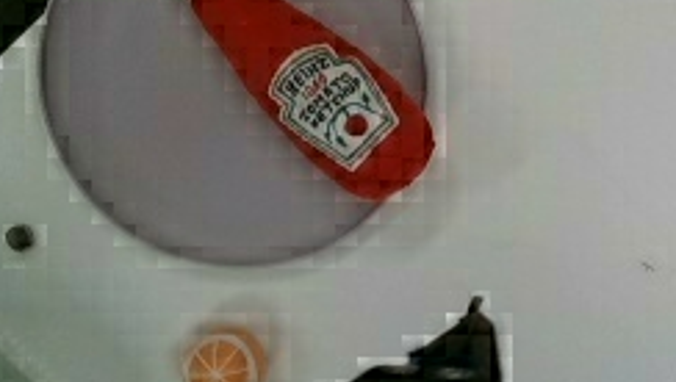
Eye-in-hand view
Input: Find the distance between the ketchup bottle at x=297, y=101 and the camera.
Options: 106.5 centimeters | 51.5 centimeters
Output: 51.5 centimeters
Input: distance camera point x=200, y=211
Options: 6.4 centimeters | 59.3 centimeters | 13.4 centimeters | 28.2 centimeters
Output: 59.3 centimeters
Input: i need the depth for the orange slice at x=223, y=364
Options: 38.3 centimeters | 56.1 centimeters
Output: 56.1 centimeters
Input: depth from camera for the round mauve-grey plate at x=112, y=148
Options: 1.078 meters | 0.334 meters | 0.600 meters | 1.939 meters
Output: 0.600 meters
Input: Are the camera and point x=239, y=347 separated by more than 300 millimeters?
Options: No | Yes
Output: Yes
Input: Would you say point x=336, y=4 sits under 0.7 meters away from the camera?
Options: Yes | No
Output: Yes
